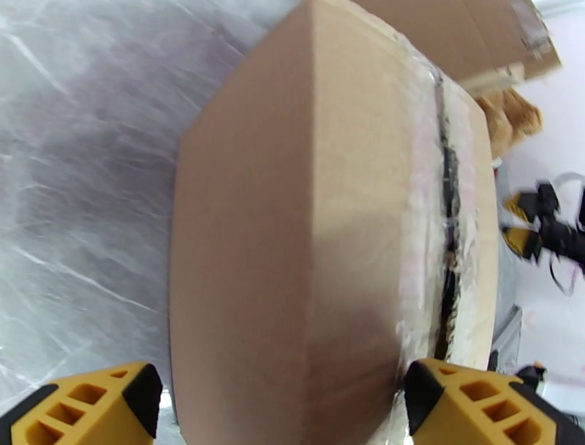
Q: Distance, please: fingertips to the box at [307, 241].
A: 5 cm.
